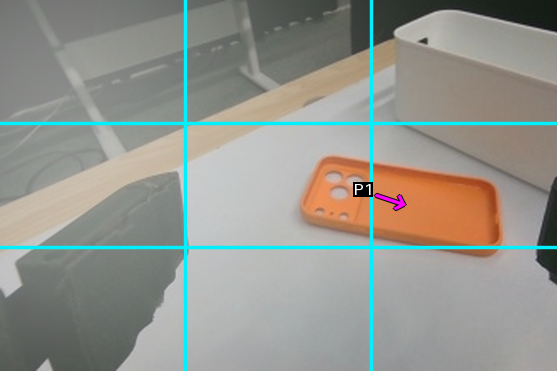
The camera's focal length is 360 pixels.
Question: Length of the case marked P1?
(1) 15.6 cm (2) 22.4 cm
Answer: 1

